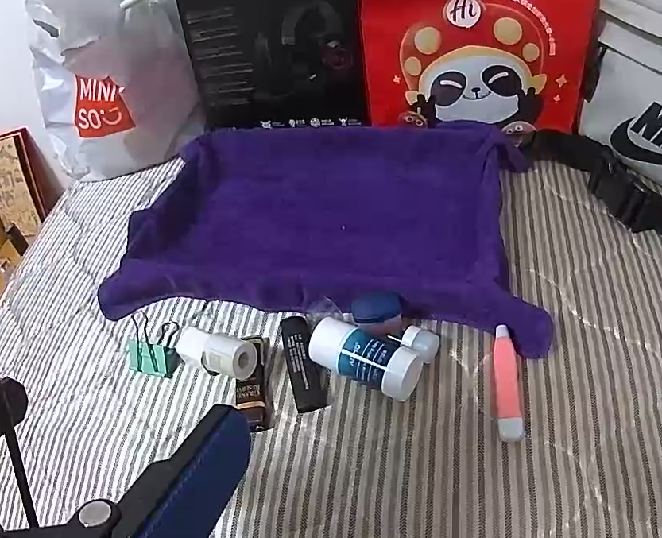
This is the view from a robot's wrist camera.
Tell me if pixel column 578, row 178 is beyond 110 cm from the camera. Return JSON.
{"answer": false}
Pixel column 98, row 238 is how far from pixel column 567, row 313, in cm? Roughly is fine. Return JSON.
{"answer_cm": 50}
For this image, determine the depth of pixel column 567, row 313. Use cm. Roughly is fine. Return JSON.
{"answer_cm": 35}
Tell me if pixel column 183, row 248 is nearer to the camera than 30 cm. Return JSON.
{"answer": false}
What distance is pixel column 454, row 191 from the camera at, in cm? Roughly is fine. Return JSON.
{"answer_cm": 46}
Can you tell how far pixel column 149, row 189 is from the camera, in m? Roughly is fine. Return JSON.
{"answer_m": 0.58}
